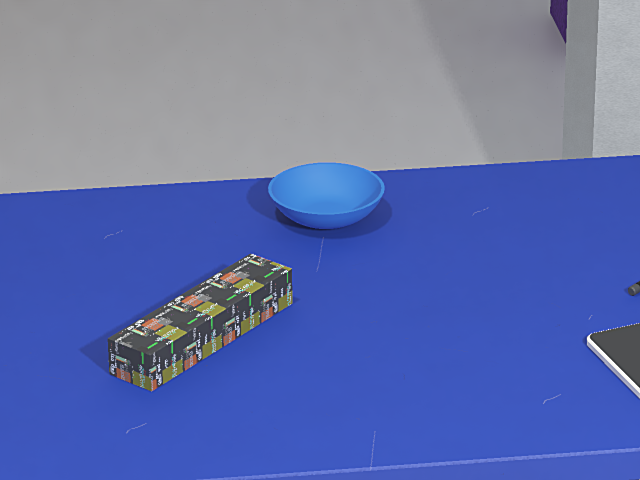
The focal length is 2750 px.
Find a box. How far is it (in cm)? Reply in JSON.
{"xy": [199, 322], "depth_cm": 228.1}
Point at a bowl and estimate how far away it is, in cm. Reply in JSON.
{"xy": [326, 194], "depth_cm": 255.3}
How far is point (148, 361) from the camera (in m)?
2.239
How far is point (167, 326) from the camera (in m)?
2.276
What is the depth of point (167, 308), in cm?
230.3
